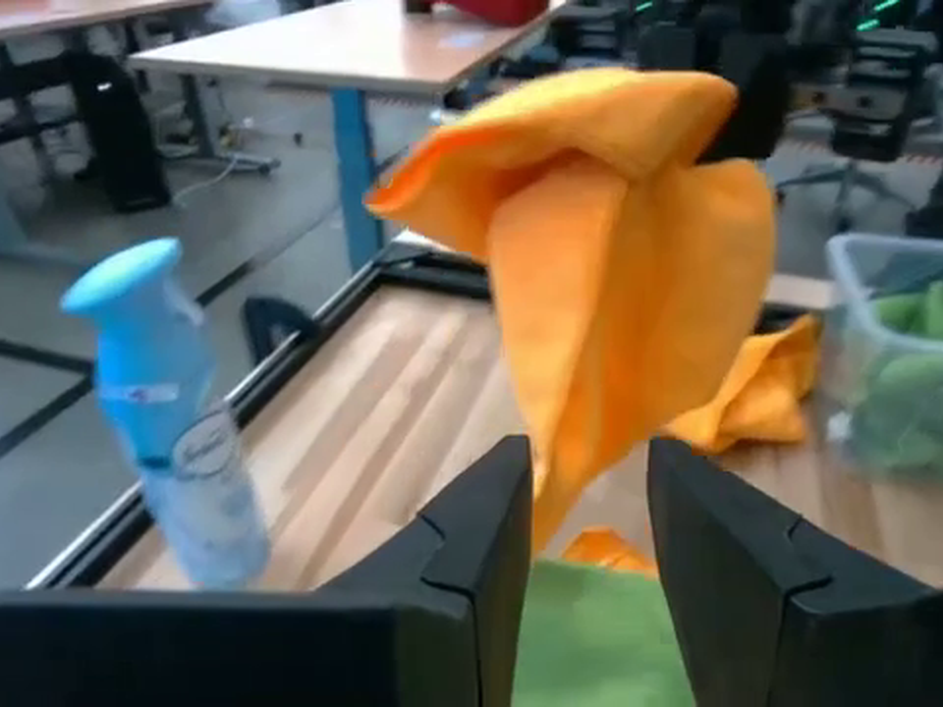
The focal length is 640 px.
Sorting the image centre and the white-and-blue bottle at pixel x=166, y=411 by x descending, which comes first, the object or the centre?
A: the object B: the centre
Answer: B
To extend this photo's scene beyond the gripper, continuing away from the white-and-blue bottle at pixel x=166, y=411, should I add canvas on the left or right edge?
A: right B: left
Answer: A
